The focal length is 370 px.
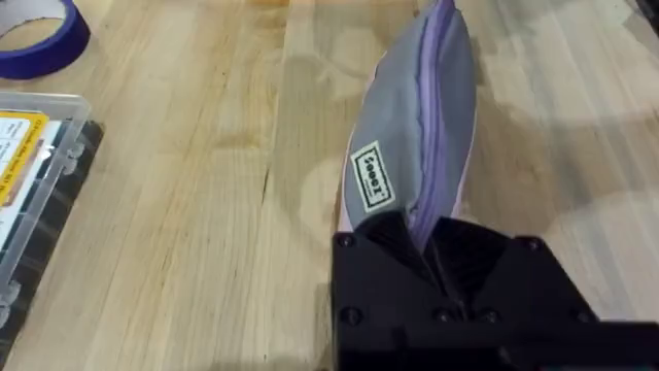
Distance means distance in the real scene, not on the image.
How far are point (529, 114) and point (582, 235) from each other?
0.371ft

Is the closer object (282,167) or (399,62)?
(399,62)

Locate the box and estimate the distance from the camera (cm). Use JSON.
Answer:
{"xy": [31, 175], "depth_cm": 24.4}

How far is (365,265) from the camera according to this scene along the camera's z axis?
0.148m

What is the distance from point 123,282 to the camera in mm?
246

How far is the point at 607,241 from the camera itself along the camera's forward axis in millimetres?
268

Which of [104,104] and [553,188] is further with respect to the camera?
[104,104]

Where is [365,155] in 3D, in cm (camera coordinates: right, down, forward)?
(2.2, -2.0, 21.2)

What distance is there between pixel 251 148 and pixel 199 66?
11.0 cm

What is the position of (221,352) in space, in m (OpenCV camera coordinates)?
(-0.063, 0.098, 0.226)

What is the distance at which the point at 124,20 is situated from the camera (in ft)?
1.243

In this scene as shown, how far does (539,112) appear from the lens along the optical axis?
32.8cm

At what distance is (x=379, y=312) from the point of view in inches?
5.07

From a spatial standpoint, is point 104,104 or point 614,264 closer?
point 614,264

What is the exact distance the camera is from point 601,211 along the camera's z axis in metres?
0.280

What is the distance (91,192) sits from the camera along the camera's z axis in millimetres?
280

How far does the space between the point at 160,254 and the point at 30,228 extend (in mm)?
77

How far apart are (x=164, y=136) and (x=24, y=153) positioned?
91mm
